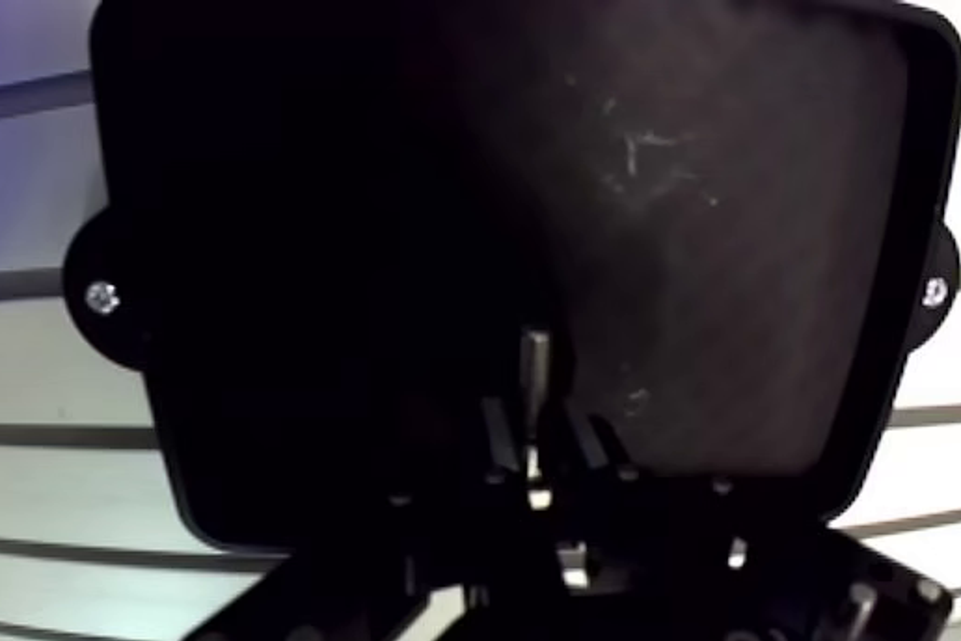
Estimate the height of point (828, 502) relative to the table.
about 19 millimetres
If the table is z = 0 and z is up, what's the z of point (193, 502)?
about 19 millimetres
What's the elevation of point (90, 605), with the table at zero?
about 0 millimetres
